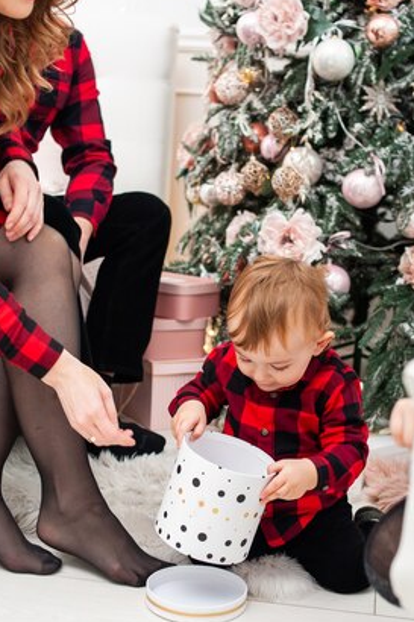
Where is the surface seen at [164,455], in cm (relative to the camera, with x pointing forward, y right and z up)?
(199, -9, -30)

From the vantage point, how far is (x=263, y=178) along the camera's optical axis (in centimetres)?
234

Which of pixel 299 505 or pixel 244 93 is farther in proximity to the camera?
pixel 244 93

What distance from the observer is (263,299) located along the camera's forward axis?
134 centimetres

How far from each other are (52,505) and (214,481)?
0.34 meters

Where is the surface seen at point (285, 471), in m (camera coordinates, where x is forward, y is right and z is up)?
(1.34, 0.11, -0.23)

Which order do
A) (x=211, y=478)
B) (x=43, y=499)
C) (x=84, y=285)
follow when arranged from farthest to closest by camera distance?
(x=84, y=285) → (x=43, y=499) → (x=211, y=478)

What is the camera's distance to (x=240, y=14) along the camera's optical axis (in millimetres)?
2433

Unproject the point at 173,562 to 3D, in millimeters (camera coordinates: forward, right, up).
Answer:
(1547, -55, -411)

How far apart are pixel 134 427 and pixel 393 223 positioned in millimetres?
909

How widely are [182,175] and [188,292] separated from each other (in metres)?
0.51

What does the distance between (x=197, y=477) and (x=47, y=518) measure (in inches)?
12.8

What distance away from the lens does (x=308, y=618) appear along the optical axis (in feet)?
4.59

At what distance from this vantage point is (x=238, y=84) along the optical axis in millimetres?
2400

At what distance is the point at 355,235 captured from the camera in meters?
2.30

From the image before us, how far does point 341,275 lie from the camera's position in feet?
7.36

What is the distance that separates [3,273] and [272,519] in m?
0.59

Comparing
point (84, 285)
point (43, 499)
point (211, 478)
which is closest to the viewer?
point (211, 478)

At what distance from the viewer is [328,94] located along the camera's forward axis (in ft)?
7.40

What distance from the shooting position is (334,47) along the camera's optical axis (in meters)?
2.16

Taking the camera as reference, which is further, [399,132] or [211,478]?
[399,132]

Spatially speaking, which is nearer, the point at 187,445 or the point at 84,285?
the point at 187,445

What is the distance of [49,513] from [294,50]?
1266mm
